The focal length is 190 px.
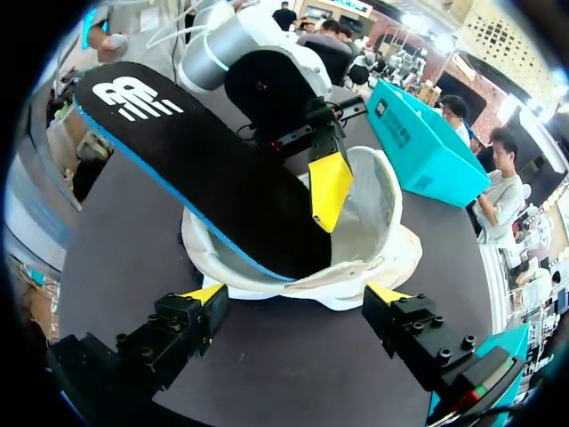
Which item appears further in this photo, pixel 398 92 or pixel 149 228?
pixel 398 92

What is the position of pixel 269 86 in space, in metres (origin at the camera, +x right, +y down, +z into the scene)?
(-0.023, -0.112, 0.129)

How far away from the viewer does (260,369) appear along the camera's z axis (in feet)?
0.497

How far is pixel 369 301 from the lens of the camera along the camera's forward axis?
0.337ft

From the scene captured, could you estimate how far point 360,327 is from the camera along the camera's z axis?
19.9 centimetres

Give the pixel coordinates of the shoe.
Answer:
(373,231)

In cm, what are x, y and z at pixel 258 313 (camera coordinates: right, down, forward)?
(-4.3, 10.5, 18.6)

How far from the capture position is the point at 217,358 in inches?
5.80

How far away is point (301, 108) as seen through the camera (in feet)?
0.469

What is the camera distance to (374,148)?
16.50 inches

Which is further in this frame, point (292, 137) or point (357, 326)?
point (357, 326)

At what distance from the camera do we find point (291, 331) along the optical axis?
183 mm

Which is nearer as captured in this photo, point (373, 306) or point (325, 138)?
point (373, 306)

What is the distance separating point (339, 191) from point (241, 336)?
6.99 inches

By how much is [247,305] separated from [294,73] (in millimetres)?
233

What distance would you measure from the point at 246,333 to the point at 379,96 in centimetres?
63.7

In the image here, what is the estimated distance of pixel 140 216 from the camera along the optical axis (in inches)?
7.92

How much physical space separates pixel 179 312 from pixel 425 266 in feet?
1.163
